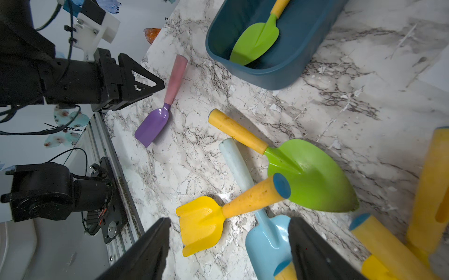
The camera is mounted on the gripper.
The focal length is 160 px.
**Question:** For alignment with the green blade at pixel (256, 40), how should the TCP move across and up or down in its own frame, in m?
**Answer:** The in-plane displacement from the gripper axis to the green blade at pixel (256, 40) amounts to 0.051 m right and 0.109 m up.

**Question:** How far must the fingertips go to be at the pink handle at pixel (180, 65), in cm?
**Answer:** 32.4 cm, roughly.

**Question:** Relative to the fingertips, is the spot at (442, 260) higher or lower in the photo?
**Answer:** The spot at (442, 260) is lower in the photo.

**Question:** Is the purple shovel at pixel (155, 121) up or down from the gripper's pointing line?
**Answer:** In the end effector's frame, the vertical direction toward the purple shovel at pixel (155, 121) is down.

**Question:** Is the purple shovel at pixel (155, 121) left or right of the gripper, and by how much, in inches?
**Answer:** 6.3 in left or so.

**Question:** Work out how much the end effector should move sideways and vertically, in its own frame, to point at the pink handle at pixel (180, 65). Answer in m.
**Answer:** To line the gripper up with the pink handle at pixel (180, 65) in its own frame, it should move 0.099 m left and 0.069 m up.

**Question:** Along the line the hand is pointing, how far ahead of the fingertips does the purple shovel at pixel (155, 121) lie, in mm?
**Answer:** 266 mm along the approach axis.

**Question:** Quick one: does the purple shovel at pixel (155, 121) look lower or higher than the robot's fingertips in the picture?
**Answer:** The purple shovel at pixel (155, 121) is higher in the picture.

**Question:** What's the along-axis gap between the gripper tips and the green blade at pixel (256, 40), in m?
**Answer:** 0.252 m.

